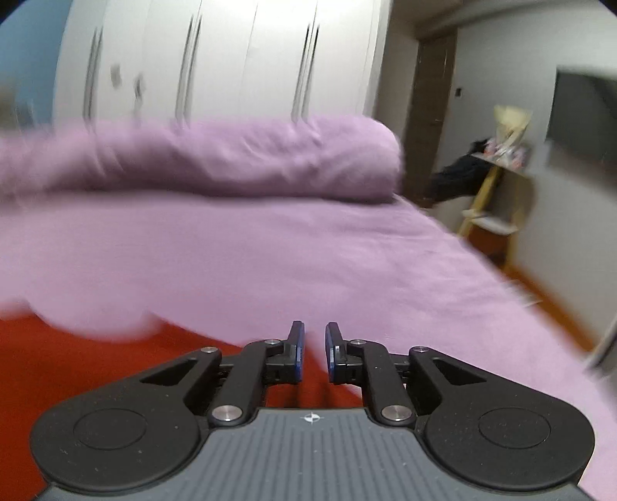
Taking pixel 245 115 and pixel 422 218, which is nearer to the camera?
pixel 422 218

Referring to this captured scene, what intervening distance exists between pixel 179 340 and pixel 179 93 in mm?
1880

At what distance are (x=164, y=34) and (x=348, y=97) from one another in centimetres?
133.2

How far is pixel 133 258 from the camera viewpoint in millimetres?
315

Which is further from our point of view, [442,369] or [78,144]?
[78,144]

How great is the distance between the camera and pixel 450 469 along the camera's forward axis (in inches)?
1.46

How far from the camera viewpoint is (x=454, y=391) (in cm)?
6.0

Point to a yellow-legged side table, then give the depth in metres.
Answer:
[493, 200], 1.734 metres

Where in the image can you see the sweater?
(77, 358)

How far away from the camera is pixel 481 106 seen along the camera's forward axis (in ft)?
5.927

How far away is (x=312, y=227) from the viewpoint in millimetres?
473

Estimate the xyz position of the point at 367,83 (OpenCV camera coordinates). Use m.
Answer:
(0.364, -1.182, 1.627)

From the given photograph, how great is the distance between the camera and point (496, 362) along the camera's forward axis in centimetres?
23.8

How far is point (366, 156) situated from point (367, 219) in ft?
0.581

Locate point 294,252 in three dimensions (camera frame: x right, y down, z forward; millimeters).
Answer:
(-24, -11, 387)

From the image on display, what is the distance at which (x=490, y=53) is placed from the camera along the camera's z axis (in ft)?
5.109

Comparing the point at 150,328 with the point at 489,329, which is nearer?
the point at 150,328

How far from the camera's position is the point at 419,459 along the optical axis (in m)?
0.041

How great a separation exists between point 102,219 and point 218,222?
0.217 meters
